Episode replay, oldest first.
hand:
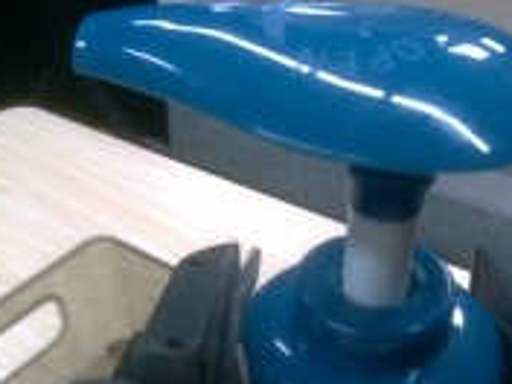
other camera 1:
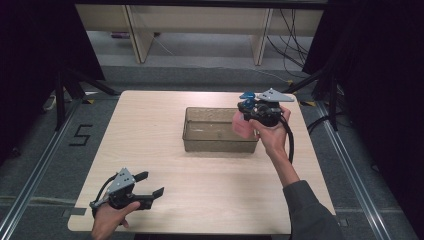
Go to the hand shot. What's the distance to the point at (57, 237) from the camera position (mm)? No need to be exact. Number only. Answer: 462
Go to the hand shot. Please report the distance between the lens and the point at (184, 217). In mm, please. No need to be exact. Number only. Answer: 477
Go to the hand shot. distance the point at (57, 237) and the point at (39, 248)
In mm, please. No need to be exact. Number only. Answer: 16
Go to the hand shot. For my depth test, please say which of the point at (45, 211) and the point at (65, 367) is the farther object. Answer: point at (45, 211)
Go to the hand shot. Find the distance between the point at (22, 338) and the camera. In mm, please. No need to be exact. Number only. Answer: 377
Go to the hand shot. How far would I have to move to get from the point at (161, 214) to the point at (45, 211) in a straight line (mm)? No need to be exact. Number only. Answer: 89
